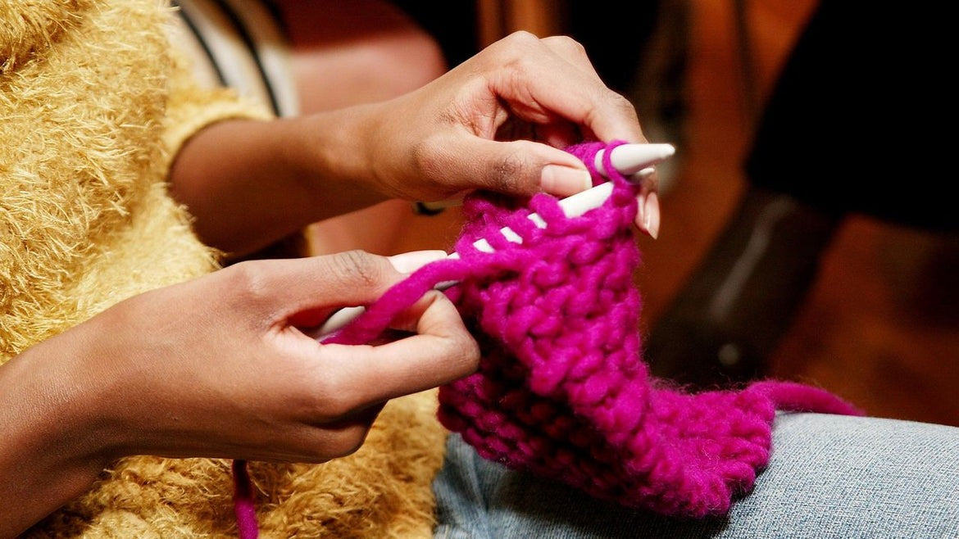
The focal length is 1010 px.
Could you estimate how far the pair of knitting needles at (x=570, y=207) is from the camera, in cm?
43.2 centimetres
